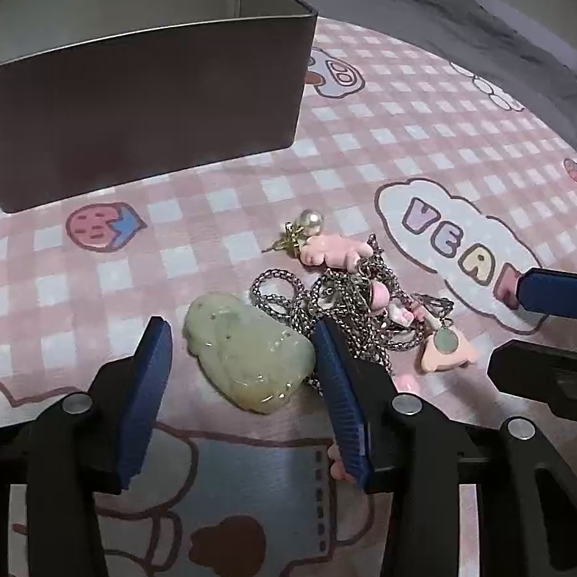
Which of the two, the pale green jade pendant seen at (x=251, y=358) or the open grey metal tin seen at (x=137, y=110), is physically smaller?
pale green jade pendant
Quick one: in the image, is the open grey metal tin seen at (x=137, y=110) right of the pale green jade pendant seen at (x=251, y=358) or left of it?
left
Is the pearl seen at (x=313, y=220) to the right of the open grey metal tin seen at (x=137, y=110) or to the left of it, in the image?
right
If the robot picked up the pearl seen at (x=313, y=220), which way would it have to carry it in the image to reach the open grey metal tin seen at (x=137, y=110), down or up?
up
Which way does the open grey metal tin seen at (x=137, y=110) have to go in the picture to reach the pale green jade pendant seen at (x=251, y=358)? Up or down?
down
